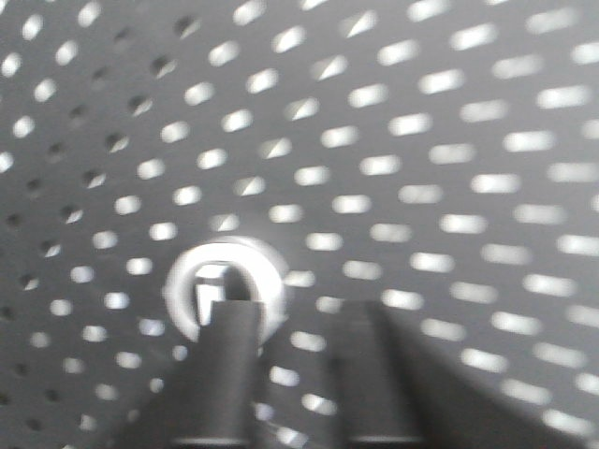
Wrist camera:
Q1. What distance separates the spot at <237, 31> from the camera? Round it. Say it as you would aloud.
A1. fourteen centimetres

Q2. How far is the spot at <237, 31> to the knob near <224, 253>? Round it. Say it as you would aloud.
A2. seven centimetres

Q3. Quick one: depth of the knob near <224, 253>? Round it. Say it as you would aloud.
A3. fifteen centimetres

